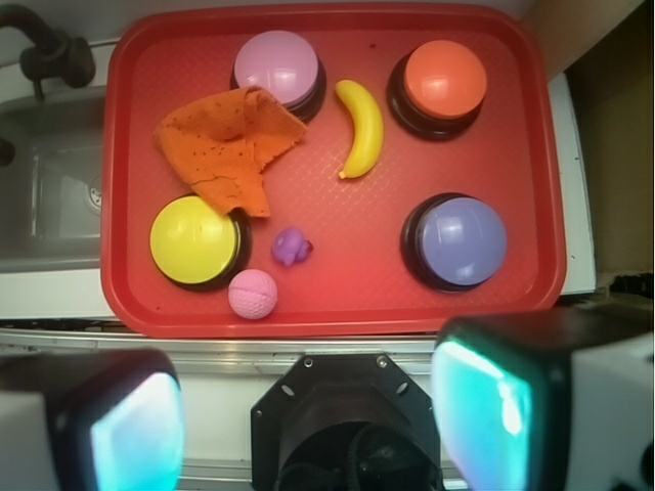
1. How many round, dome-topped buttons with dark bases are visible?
There are four round, dome-topped buttons with dark bases.
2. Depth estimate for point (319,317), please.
Roughly 28.5 centimetres.
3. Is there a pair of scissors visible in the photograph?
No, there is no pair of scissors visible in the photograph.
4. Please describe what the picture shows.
The picture shows a red tray beside a sink, holding dome-topped buttons in various colours, an orange cloth, a yellow toy banana, a pink textured ball and a small purple object, with the gripper visible at the bottom of the view.
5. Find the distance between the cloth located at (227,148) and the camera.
It's about 28.3 centimetres away.
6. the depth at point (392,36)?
Maybe 30.8 centimetres.
